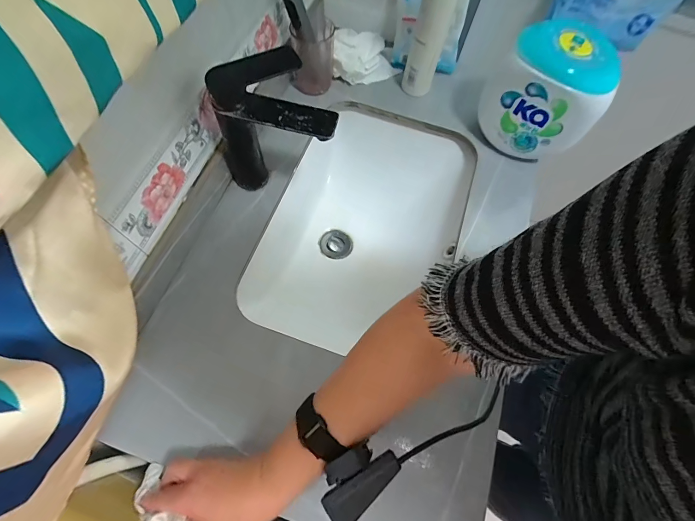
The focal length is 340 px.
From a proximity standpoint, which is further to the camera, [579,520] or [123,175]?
[123,175]

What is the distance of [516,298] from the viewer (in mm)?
208

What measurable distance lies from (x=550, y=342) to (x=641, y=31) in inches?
30.92

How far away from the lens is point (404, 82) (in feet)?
2.010

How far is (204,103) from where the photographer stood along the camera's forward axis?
438mm

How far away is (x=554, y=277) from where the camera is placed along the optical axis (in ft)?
0.622

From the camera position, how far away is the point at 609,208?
17.3 centimetres

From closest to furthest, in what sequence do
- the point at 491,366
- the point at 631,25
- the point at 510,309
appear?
the point at 510,309 → the point at 491,366 → the point at 631,25

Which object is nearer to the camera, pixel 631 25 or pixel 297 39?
pixel 297 39

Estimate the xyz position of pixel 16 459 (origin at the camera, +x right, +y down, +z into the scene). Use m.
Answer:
(-0.122, 0.074, 0.126)

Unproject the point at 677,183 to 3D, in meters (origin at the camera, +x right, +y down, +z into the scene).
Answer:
(0.144, -0.033, 0.149)

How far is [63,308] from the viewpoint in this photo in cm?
18.5

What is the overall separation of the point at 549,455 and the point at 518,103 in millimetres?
471

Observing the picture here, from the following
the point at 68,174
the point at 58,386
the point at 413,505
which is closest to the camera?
the point at 58,386

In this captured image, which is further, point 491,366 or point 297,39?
point 297,39

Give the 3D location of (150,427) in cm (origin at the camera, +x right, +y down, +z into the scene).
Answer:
(-23.5, 20.0, 40.7)

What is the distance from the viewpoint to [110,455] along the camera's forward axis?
381mm

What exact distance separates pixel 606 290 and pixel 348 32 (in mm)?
666

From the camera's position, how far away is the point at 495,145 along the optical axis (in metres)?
0.576

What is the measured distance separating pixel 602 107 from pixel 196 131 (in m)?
0.555

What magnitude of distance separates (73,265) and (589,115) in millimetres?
610

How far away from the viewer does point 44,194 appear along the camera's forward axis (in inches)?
6.85

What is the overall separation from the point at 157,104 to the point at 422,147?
1.406 ft
